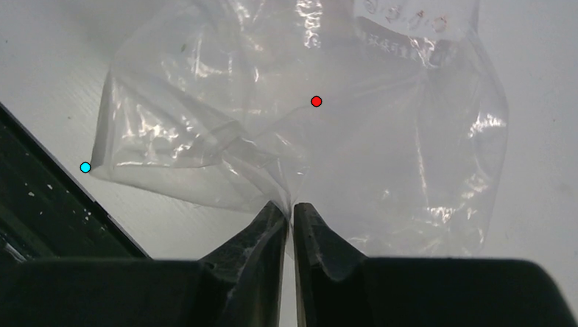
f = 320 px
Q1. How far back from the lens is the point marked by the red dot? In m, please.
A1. about 0.274 m

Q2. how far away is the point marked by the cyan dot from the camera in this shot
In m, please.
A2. about 0.262 m

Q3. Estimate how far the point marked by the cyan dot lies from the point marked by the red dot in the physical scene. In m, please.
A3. about 0.200 m

